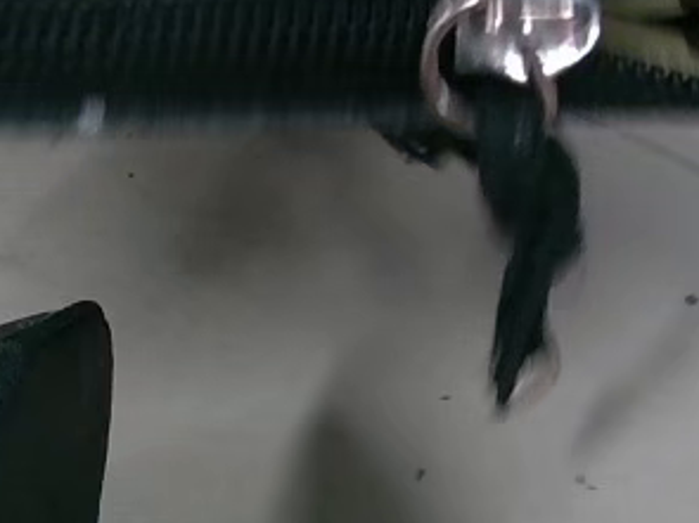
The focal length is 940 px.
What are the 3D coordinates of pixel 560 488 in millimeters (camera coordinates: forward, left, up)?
(138, -31, -33)

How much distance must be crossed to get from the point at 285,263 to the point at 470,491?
0.156ft

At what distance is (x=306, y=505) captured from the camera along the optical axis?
0.455ft

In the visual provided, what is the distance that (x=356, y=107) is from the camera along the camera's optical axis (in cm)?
9.5

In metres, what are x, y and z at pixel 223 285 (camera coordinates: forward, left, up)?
(0.156, 0.021, -0.004)

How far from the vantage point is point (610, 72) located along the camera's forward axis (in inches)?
3.85

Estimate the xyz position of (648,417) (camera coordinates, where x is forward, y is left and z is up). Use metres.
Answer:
(0.142, -0.045, -0.024)

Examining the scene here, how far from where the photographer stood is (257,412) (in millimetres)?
146

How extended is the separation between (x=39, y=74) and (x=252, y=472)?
7.1 centimetres

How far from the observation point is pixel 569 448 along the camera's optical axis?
14.1 centimetres

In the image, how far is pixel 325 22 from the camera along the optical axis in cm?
9.2

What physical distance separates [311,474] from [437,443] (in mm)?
20

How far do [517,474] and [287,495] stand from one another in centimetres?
3.4

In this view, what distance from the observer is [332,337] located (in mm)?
151

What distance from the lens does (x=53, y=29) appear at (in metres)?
0.10

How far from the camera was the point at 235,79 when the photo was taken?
3.72 inches

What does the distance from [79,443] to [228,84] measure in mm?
38

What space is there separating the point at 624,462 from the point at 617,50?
0.07 metres
